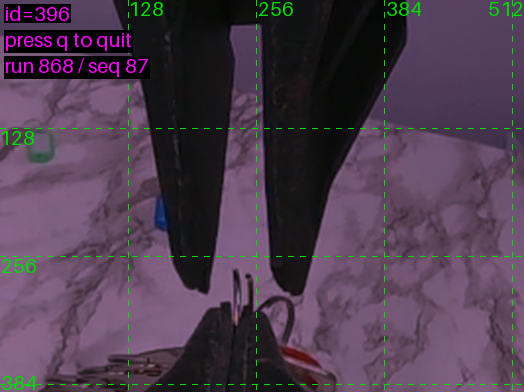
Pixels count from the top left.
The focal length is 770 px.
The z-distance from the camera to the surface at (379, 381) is 490 mm.
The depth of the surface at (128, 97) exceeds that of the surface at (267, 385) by 653 mm.
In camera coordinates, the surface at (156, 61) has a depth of 150 mm.
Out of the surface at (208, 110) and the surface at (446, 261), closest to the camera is the surface at (208, 110).
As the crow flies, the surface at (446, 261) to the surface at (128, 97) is 351 mm.
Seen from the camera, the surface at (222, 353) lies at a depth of 118 mm.
